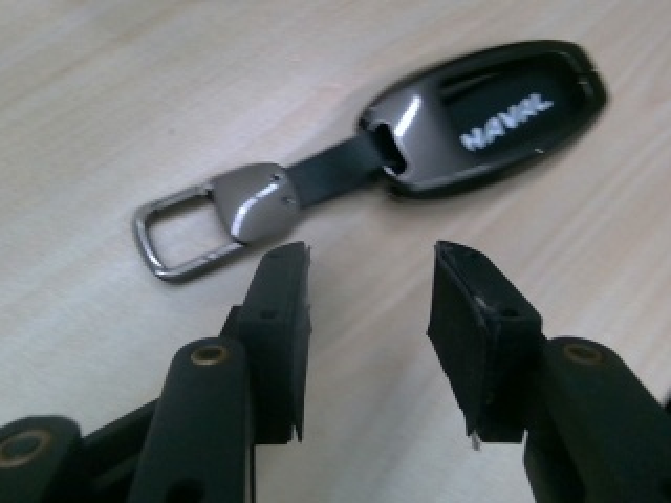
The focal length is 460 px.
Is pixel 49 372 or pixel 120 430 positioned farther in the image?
pixel 49 372

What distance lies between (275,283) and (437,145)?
0.232 ft

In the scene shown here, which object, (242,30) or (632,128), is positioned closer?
(242,30)

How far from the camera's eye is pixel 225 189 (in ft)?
0.392

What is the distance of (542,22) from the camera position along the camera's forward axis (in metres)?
0.170

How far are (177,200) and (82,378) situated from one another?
50 millimetres

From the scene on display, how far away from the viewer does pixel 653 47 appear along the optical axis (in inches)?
7.16

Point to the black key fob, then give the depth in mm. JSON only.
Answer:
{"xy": [491, 116], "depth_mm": 137}

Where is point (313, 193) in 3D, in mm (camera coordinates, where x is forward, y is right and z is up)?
(125, -6, 16)

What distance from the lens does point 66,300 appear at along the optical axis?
111mm

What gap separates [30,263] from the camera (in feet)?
0.361

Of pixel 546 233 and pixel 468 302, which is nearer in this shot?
pixel 468 302

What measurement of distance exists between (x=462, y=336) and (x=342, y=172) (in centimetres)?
6.0

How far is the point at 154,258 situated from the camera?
0.383ft

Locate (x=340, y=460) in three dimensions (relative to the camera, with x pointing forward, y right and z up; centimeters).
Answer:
(12.0, 0.1, -5.5)

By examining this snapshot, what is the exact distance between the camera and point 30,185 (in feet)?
0.372

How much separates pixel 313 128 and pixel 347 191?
24mm

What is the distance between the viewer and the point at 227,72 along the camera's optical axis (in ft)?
0.438
